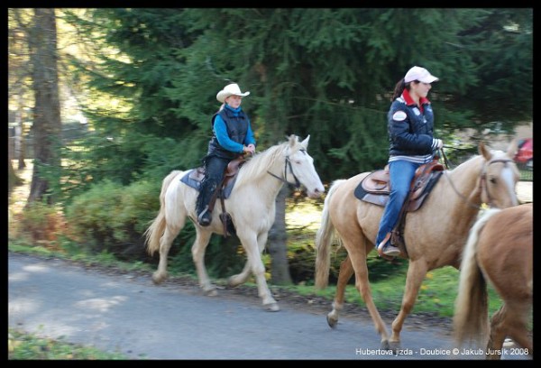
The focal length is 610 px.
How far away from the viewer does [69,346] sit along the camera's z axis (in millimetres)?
6195

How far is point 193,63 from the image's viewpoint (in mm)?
10422

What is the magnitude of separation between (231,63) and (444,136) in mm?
3886

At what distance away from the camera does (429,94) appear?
1025 centimetres

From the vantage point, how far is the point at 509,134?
35.0 ft

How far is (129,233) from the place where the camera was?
12.0 meters

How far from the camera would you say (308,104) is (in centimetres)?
1042

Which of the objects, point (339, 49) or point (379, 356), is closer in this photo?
point (379, 356)

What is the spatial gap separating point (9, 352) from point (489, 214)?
462 cm

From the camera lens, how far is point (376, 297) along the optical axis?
863 centimetres

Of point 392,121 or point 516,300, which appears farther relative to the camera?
point 392,121

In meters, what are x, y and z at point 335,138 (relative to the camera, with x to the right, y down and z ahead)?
(1.14, -0.79, 10.54)

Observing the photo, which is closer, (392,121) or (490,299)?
(392,121)

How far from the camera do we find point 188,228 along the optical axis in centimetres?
1119

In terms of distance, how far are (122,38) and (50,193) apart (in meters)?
3.78

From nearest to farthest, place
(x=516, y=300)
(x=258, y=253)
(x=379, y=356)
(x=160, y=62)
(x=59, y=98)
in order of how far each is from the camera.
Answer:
(x=516, y=300) → (x=379, y=356) → (x=258, y=253) → (x=160, y=62) → (x=59, y=98)

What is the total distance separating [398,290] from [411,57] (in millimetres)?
3596

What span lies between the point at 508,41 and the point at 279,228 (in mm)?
5013

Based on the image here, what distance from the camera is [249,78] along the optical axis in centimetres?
1031

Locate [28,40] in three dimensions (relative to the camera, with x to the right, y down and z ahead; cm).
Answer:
(-488, -290, 1222)

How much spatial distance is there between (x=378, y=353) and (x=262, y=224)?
2.81 m

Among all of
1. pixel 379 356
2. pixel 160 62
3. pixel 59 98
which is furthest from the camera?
pixel 59 98

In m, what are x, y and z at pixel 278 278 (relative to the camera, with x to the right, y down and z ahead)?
(0.14, 1.67, 10.71)
